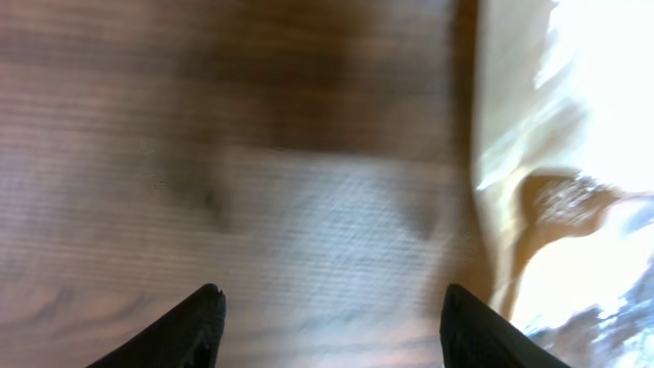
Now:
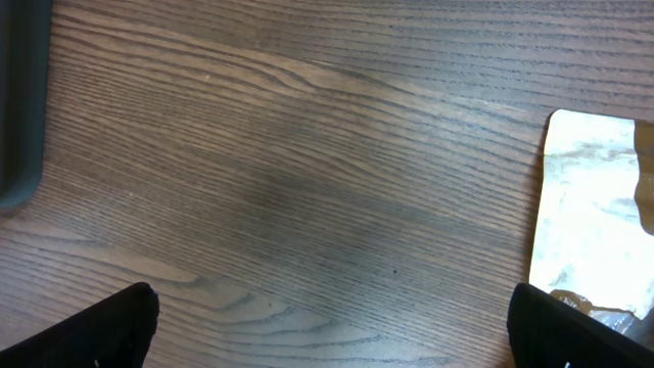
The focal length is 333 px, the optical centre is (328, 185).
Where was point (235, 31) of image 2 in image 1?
out of view
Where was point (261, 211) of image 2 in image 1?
out of view
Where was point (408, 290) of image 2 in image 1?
[248, 224]
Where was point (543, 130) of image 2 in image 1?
out of view
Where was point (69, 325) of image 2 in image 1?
on the gripper
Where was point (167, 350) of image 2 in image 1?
out of view
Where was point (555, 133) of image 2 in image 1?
out of view
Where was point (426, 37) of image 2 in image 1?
out of view
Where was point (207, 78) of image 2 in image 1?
out of view
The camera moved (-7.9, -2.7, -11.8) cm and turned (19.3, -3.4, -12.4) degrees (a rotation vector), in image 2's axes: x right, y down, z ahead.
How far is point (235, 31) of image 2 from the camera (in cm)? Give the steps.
In image 1: out of view, so can't triangulate
Estimated depth ≈ 21.5 cm
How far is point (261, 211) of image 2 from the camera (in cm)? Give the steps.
In image 1: out of view, so can't triangulate
Estimated depth ≈ 22.8 cm
